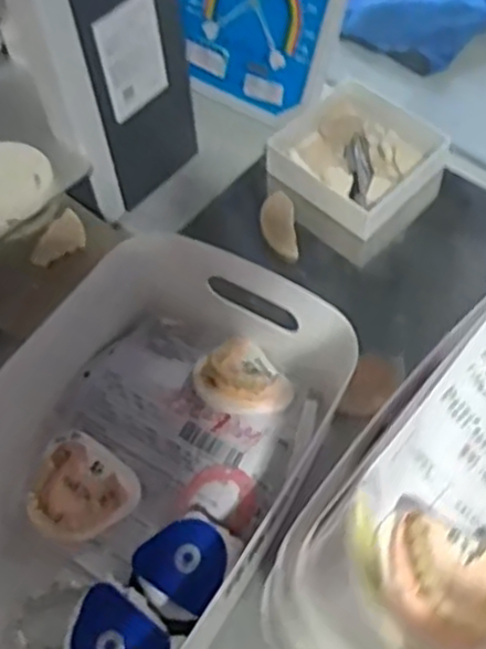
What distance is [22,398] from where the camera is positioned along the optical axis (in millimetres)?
562

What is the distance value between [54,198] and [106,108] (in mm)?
84

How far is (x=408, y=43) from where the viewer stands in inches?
32.14

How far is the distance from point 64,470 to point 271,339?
18.2 centimetres

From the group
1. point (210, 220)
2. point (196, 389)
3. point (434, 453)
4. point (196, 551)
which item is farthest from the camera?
point (210, 220)

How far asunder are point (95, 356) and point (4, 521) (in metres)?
0.13

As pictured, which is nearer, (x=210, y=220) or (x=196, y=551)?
(x=196, y=551)

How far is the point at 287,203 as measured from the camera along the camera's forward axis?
28.64 inches

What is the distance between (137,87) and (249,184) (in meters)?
0.16

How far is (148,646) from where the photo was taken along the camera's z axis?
0.52m

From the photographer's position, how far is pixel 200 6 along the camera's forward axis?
778 mm

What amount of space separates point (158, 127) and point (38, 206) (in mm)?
150

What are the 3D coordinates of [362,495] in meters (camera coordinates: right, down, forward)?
(0.063, 0.088, 0.397)

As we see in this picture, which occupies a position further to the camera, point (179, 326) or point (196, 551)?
point (179, 326)

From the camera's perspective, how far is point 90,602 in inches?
20.57

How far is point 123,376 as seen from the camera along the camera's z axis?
612mm

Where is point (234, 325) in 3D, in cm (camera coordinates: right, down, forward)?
(-0.6, -0.1, 62.4)

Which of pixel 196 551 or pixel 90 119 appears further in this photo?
pixel 90 119

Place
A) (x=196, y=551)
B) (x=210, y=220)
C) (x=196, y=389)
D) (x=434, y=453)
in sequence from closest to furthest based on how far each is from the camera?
(x=434, y=453) < (x=196, y=551) < (x=196, y=389) < (x=210, y=220)

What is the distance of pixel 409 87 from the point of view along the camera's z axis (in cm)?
79.4

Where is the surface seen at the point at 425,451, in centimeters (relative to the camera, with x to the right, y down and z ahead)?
(10.2, 7.0, 42.0)

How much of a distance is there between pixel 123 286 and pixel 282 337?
131 millimetres

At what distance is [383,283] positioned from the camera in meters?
0.72
